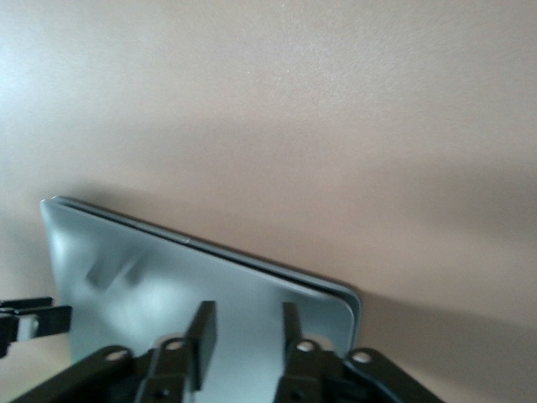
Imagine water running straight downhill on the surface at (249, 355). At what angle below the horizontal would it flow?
roughly 3 degrees
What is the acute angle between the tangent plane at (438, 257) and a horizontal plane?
roughly 0 degrees
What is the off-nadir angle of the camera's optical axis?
roughly 32 degrees
